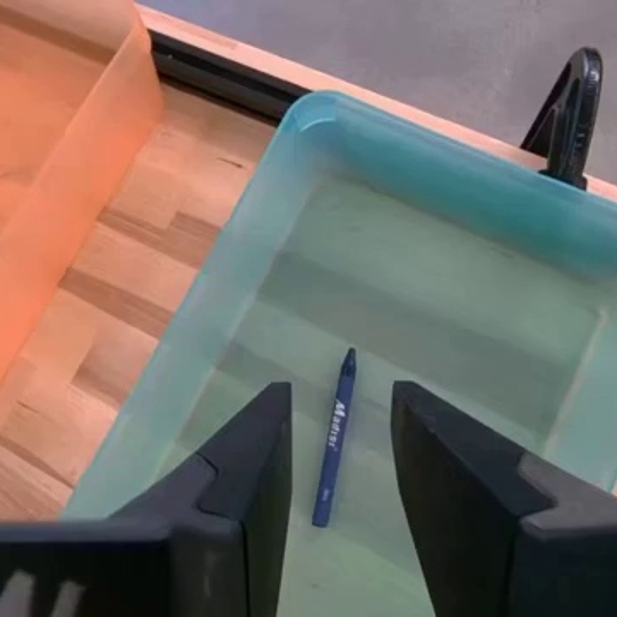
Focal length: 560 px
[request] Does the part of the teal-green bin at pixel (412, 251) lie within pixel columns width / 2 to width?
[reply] Yes.
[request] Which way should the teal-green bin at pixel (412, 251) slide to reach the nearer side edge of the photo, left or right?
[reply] Right.
